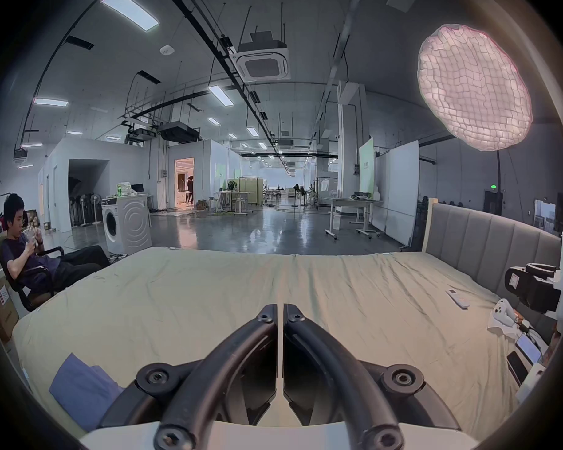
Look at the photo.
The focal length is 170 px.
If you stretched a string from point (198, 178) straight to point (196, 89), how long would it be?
3.55 meters

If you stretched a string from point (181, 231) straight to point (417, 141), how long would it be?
4.81 meters

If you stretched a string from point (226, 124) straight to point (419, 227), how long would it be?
7.88 meters

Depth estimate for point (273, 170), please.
7.17 meters

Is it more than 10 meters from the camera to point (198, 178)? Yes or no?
no

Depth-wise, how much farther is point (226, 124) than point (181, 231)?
3.21 meters

